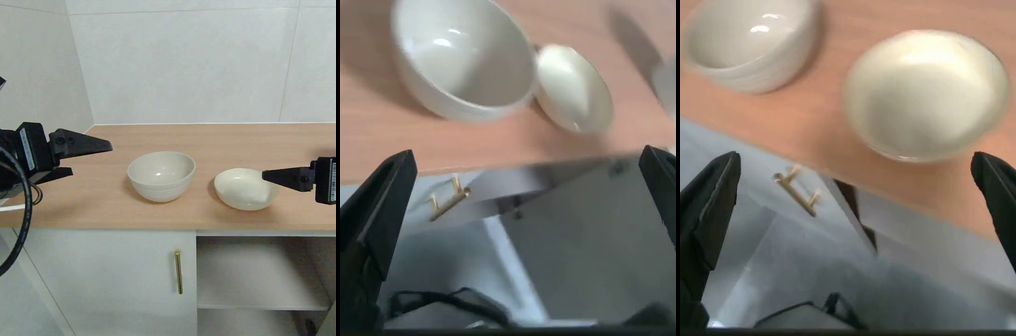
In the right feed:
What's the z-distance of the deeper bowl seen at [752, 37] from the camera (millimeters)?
The depth is 366 millimeters.

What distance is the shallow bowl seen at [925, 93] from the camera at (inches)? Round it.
It's about 12 inches away.

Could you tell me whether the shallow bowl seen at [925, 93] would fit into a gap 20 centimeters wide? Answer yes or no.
yes

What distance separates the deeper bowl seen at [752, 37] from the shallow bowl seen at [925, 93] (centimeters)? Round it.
22 centimeters or so.

